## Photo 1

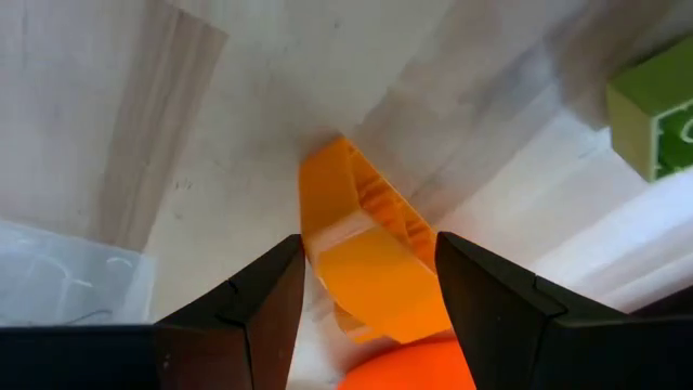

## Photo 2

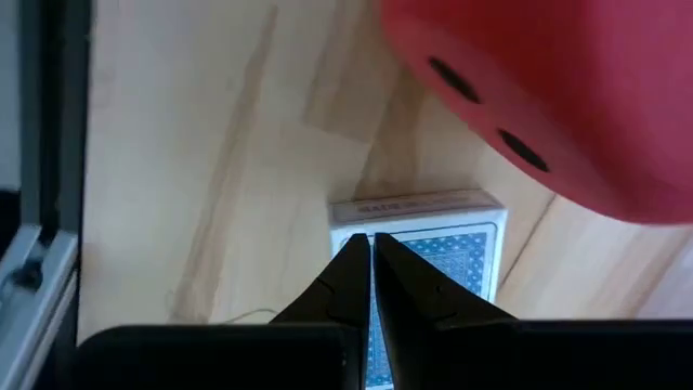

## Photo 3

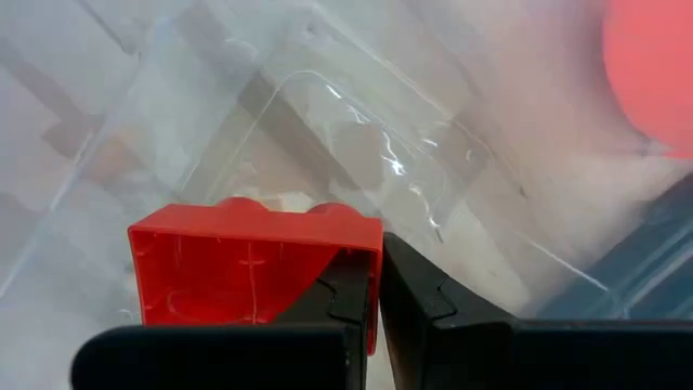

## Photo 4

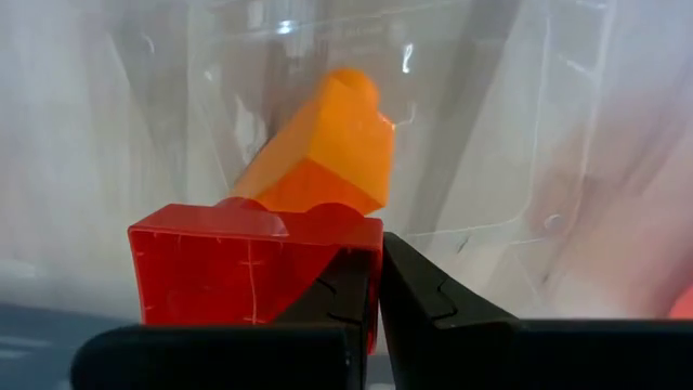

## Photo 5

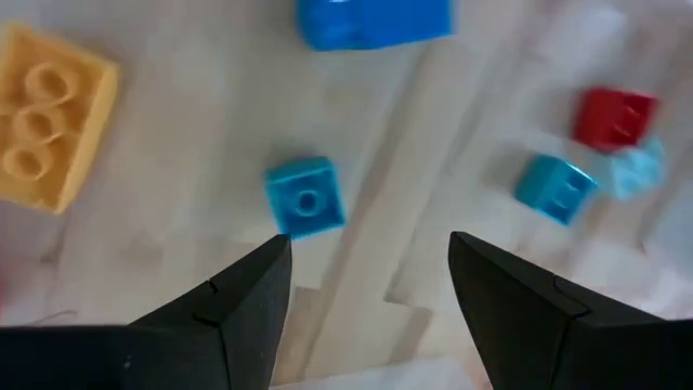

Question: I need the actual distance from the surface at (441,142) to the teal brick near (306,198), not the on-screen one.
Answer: 0.083 m.

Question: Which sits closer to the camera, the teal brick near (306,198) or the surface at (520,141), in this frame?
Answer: The teal brick near (306,198).

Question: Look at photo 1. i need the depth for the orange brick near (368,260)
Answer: 0.109 m.

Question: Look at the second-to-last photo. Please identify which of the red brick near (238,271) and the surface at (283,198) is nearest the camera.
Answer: The red brick near (238,271).

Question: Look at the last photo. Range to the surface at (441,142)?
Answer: 0.197 m.

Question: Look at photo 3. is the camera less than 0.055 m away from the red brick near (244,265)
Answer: No.

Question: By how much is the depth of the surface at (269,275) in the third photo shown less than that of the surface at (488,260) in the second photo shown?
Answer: 0.038 m.

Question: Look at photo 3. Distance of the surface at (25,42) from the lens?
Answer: 0.154 m.

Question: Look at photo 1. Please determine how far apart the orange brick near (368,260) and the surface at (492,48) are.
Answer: 0.071 m.

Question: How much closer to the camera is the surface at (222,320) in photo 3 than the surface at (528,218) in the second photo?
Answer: 0.050 m.

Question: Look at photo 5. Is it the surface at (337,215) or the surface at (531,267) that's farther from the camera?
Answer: The surface at (337,215).

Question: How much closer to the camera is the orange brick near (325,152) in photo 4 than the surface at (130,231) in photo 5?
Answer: 0.061 m.

